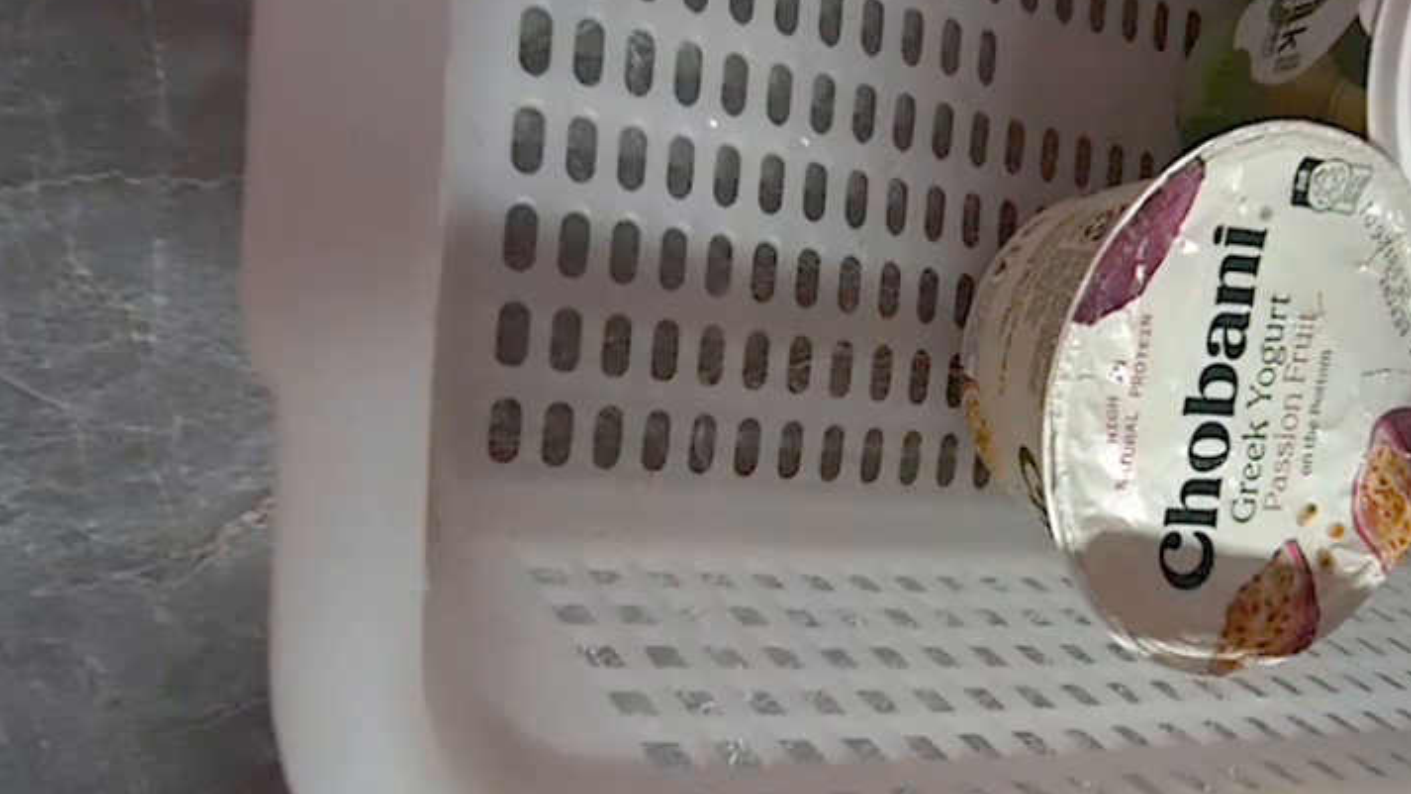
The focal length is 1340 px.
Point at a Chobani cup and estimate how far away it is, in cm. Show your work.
Position in the image: (1216, 317)
Edges: (1142, 185), (1328, 630)
Size in the image = √((1328 − 1142)² + (630 − 185)²) = 482 px
Real size ≈ 8.9 cm
Distance = focal length × real size / size in the image = 1340 × 8.9 / 482 = 24.7 cm
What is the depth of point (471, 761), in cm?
14.3
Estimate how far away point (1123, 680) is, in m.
0.242
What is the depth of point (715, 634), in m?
0.220
